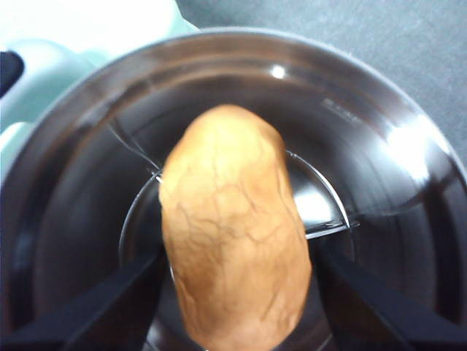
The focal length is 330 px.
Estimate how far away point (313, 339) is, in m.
0.146
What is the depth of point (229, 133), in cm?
10.5
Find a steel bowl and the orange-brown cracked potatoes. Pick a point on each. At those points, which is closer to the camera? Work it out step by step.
Steel bowl: at (379, 183), depth ~ 12.4 cm
Orange-brown cracked potatoes: at (230, 212), depth ~ 9.8 cm
Depths: 9.8 < 12.4
Closer: orange-brown cracked potatoes
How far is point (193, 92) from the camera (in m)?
0.118
